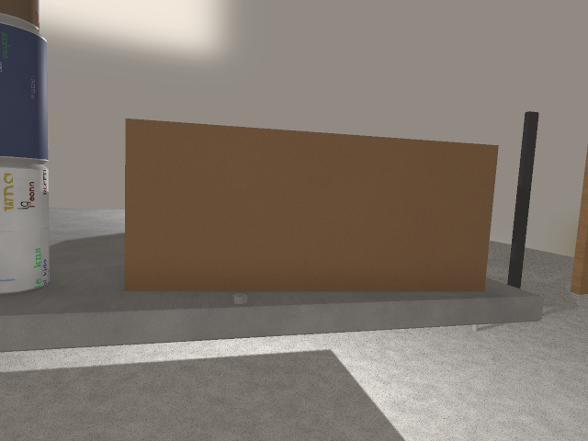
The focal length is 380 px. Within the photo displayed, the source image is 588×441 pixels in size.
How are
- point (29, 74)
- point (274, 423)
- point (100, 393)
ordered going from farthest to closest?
point (100, 393) → point (274, 423) → point (29, 74)

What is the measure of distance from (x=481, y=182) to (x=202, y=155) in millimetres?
311

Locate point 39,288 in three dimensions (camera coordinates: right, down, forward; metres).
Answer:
(-0.247, 0.066, 0.371)

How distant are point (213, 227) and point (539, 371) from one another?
70.62 inches

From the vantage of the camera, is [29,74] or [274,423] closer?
[29,74]

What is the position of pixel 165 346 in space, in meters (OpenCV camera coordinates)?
(-0.568, 0.560, 1.695)

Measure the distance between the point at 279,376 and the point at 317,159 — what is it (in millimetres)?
1275

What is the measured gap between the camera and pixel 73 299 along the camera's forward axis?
0.350 meters

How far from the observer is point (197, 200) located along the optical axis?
38.6 cm

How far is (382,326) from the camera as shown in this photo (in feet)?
1.283

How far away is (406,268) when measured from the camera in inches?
16.97

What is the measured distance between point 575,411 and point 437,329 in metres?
0.763

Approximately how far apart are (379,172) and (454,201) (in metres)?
0.095

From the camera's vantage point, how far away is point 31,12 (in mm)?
348

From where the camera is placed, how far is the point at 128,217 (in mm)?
377

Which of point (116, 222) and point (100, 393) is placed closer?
point (116, 222)

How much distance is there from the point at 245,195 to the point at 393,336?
1.753 metres

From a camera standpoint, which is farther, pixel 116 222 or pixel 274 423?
pixel 274 423

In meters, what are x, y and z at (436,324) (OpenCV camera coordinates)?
(0.152, 0.111, 0.408)

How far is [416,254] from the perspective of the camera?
1.415ft

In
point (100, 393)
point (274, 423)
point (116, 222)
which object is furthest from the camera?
point (100, 393)

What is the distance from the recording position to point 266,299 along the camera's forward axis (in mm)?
381

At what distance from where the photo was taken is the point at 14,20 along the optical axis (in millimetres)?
337
